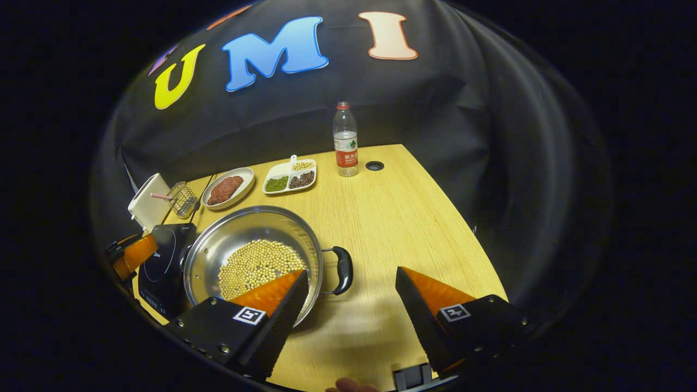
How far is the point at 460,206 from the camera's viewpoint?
2.118 feet

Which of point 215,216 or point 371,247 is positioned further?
point 215,216

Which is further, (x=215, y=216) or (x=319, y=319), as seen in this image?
(x=215, y=216)

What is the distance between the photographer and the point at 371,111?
495mm

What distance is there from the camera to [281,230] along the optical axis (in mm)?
294

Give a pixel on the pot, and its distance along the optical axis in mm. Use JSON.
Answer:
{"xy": [245, 228], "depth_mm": 301}

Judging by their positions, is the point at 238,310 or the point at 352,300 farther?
the point at 352,300

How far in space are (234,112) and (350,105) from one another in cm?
39.2

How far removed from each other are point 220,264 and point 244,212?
5.26 inches

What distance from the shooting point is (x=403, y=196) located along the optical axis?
0.384 metres

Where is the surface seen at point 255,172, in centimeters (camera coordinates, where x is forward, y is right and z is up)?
(55.1, -33.7, 11.4)

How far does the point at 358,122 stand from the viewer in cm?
52.4

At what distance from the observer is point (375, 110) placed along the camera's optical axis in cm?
49.3

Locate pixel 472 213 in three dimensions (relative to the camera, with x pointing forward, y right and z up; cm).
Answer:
(63.2, 54.5, -6.7)

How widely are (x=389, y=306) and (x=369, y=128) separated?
56.4 cm

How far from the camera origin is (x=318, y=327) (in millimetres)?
180

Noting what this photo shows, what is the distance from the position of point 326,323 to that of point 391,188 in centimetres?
34.8

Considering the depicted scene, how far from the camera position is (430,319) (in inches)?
2.61
